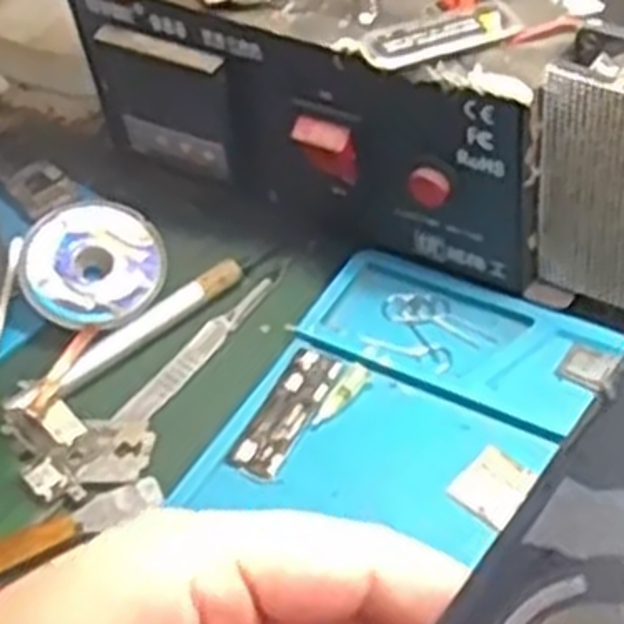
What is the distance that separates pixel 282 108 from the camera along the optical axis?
1.230 ft

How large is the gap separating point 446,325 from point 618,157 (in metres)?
0.084

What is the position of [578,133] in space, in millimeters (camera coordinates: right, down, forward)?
(73, -48, 323)

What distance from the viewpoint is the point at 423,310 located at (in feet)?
1.252

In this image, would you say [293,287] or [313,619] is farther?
[293,287]

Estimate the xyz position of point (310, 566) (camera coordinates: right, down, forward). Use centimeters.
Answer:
(0.0, 5.0, 24.2)

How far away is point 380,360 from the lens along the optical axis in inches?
14.56

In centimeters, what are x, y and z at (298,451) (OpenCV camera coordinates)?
(-0.4, 4.0, 35.5)

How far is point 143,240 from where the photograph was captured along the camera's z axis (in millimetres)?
406

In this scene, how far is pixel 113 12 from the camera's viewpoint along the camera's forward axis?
1.273 feet

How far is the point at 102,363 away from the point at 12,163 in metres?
0.111

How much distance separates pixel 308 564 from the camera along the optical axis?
242 mm

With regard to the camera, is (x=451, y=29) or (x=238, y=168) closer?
(x=451, y=29)

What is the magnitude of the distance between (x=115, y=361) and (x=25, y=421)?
3.4 centimetres

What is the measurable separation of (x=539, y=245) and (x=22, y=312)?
171 mm

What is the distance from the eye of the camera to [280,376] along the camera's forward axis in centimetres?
37.2

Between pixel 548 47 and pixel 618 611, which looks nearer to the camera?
pixel 618 611

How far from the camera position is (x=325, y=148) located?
0.363 m

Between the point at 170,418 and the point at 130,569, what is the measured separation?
13.9cm

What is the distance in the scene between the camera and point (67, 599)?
0.234 metres

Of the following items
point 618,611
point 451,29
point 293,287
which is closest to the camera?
point 618,611

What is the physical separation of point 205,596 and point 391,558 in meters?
0.038

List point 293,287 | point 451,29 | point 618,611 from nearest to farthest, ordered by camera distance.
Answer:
point 618,611
point 451,29
point 293,287
